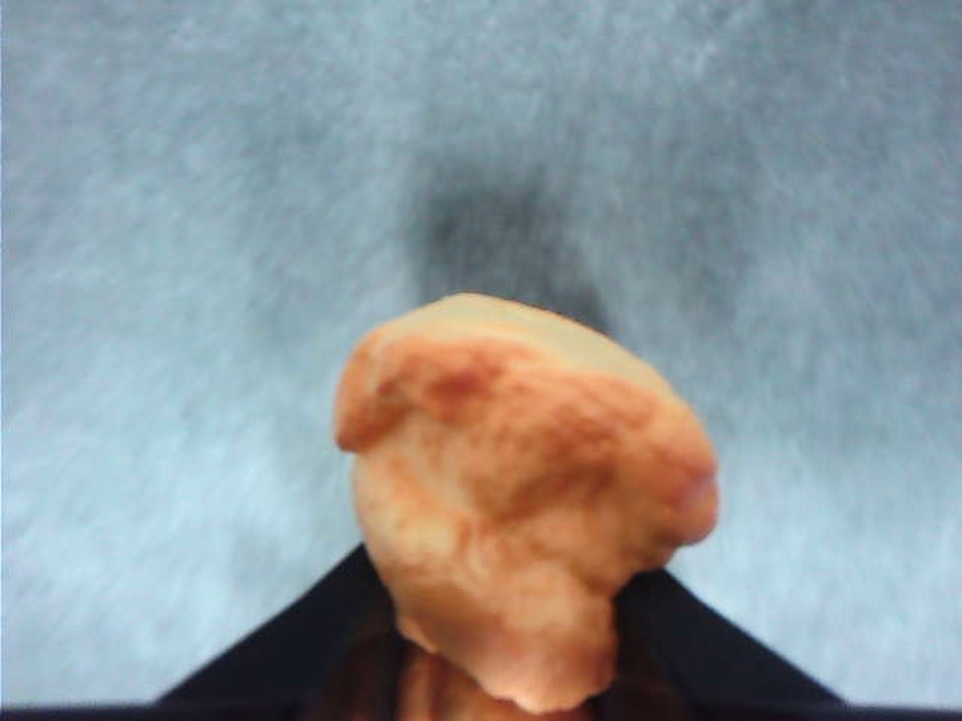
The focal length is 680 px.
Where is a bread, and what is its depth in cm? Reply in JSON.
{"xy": [535, 469], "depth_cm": 7.9}
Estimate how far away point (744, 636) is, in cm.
7.7
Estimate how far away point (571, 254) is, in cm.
11.9
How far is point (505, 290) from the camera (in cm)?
12.3
